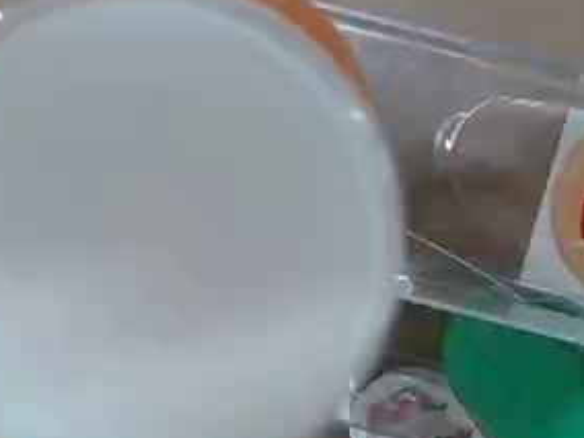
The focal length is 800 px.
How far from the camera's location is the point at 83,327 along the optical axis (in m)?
0.057

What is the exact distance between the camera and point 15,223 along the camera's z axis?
5.5 cm

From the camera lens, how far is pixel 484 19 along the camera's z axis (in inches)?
17.05

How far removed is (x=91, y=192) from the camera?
2.18 inches

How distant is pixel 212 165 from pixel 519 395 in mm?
256

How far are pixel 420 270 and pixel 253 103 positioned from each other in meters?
0.311

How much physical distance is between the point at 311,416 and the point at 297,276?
1.1cm

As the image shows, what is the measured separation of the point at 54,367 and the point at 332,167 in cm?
2.5

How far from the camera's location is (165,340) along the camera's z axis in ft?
0.191

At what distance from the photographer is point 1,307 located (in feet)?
0.185

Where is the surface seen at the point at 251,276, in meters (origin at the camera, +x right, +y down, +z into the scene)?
(-0.003, 0.004, 0.058)

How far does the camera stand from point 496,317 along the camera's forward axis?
251mm

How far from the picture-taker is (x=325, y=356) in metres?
0.060

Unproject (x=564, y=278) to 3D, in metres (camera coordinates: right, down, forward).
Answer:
(0.086, 0.018, 0.267)

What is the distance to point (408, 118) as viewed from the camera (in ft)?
1.213

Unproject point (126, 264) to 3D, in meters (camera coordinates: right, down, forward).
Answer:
(-0.012, 0.003, 0.057)

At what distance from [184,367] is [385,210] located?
0.018 metres
